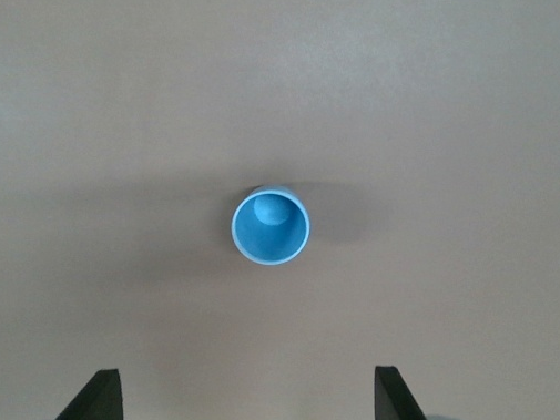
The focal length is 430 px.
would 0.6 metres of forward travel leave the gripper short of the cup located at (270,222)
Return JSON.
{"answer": false}
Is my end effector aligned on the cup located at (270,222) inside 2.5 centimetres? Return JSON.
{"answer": true}
